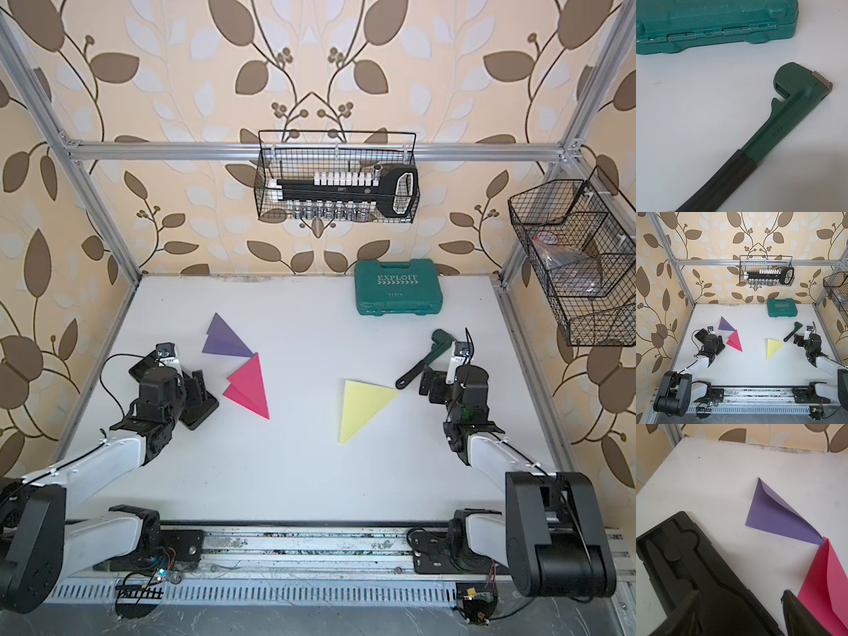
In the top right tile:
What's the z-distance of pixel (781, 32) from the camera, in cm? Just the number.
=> 29.3
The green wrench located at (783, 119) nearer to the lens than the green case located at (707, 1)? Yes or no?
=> Yes
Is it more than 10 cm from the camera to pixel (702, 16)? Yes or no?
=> Yes
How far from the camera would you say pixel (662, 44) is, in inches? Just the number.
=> 12.3
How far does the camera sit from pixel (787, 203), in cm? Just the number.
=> 17.7
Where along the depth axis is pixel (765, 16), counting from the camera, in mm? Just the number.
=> 278
